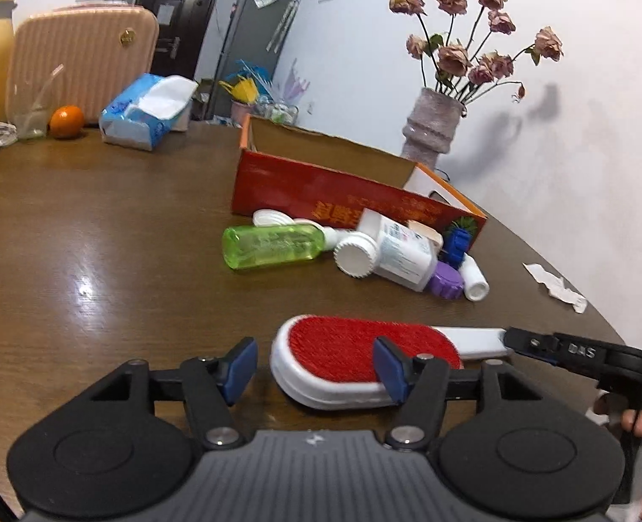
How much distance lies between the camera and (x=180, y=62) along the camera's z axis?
3.57m

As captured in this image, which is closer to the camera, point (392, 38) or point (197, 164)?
point (197, 164)

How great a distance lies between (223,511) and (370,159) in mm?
568

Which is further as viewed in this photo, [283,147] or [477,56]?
[477,56]

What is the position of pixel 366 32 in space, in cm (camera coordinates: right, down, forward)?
(25.0, -124.0, 138.1)

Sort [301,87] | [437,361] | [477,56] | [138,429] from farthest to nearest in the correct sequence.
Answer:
[301,87] → [477,56] → [437,361] → [138,429]

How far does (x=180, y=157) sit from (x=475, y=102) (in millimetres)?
875

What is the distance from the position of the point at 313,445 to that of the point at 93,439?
48mm

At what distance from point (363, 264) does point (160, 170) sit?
28.8 centimetres

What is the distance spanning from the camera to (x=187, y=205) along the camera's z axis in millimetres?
308

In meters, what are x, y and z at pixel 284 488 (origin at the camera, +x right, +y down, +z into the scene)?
(-0.006, 0.039, 0.044)

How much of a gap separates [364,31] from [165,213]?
5.546 feet

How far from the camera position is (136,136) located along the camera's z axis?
0.39 meters

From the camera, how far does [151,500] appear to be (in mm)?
36

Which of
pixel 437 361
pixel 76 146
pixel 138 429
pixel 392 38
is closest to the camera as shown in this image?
pixel 138 429

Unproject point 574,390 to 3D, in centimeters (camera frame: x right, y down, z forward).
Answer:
(28.3, 14.2, 24.4)

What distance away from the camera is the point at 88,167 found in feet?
1.03

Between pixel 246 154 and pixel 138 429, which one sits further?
pixel 246 154

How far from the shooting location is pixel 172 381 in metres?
0.09

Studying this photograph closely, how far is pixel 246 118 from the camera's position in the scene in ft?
1.41

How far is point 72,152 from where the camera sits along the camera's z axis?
0.34 meters

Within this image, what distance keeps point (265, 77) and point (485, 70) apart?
234.5 cm

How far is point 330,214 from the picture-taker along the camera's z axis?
1.118 ft
